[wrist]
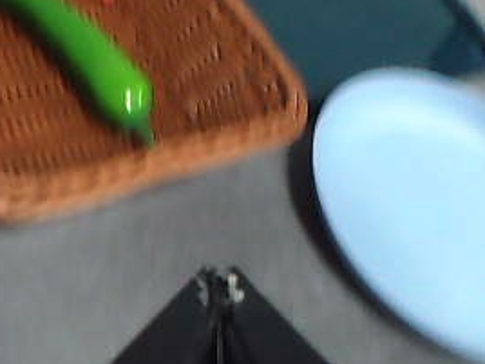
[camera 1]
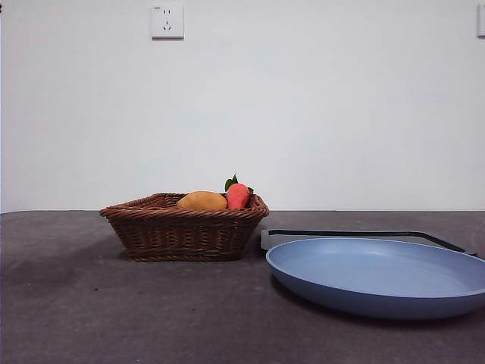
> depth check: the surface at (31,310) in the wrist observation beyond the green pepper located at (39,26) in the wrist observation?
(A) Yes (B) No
(B) No
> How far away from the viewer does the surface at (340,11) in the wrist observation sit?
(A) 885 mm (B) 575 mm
(B) 575 mm
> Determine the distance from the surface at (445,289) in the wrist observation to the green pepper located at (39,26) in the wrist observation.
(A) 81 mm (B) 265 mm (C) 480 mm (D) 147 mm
(B) 265 mm
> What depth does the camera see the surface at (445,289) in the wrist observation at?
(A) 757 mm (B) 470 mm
(B) 470 mm
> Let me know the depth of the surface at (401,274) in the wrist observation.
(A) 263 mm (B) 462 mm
(B) 462 mm
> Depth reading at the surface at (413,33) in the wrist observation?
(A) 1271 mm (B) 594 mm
(B) 594 mm
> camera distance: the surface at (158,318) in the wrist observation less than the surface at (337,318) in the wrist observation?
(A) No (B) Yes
(B) Yes
